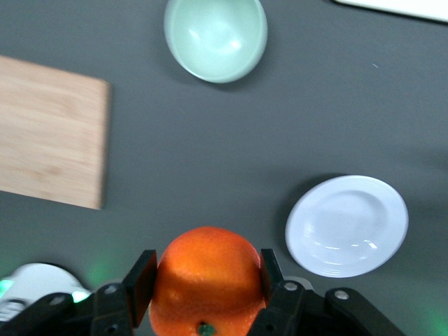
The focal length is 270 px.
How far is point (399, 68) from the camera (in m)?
0.436
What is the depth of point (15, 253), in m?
0.567
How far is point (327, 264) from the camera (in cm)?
54.4
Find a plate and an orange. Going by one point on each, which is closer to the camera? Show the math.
Plate: pixel (347, 225), depth: about 52.5 cm
Orange: pixel (208, 290), depth: about 13.5 cm
Compare the depths: 13.5 < 52.5
Answer: orange
